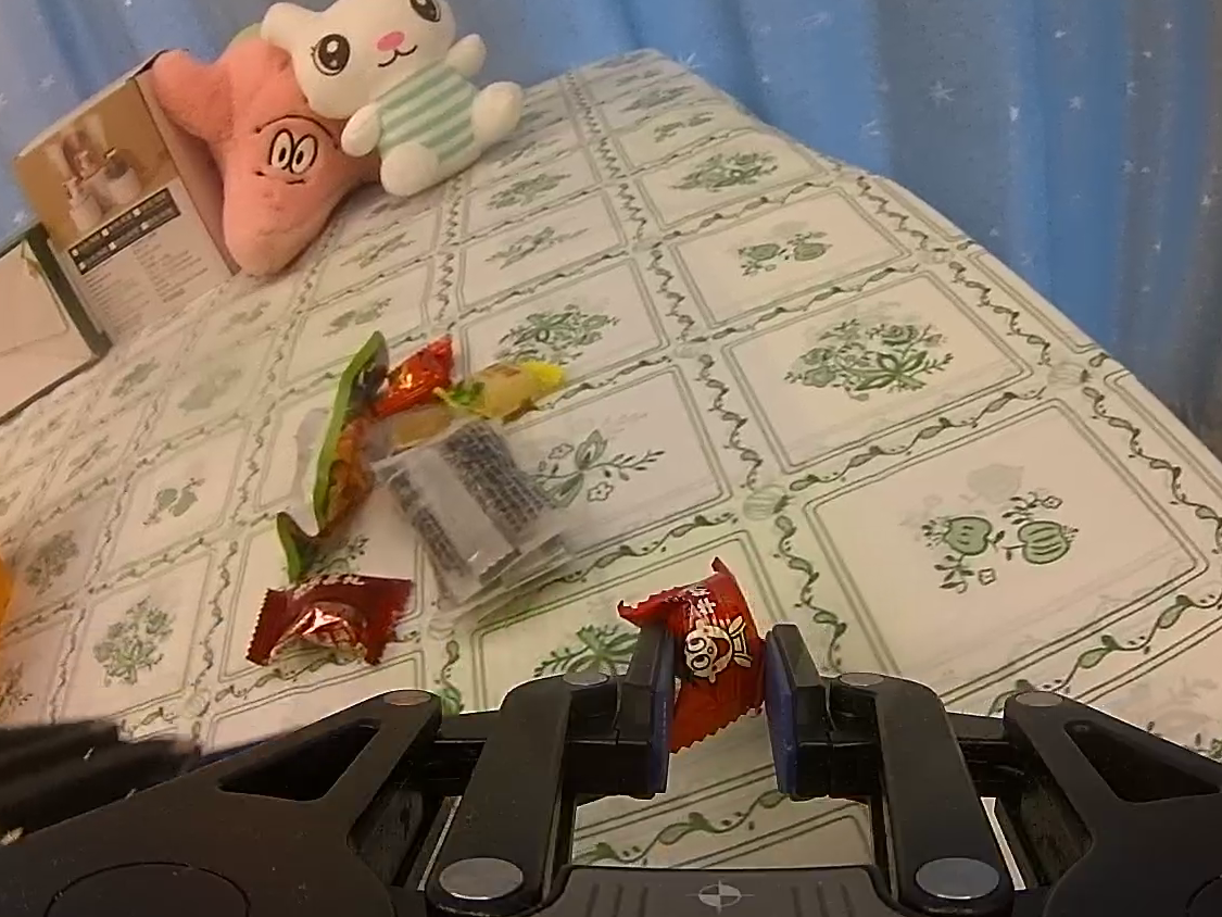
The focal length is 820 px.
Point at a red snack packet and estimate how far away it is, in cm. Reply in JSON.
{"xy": [705, 617], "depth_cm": 14.3}
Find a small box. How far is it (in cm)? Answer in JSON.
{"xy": [125, 196], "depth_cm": 47.1}
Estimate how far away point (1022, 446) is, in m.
0.22
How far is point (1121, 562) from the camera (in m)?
0.18
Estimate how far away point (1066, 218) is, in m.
0.87
